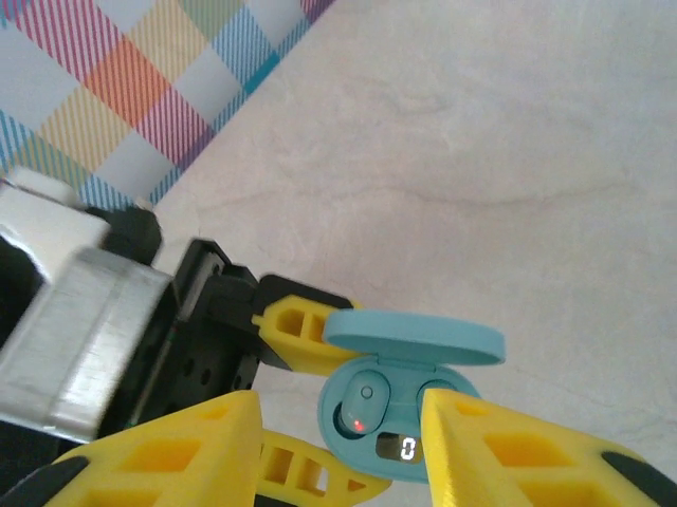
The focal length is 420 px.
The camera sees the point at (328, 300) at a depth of 16.5 centimetres.
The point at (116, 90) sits 57.4 centimetres from the camera.
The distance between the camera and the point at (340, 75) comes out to 57.7 centimetres.
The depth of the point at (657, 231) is 31.6 centimetres.
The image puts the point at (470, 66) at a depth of 48.1 centimetres.
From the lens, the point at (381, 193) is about 44.9 centimetres away.
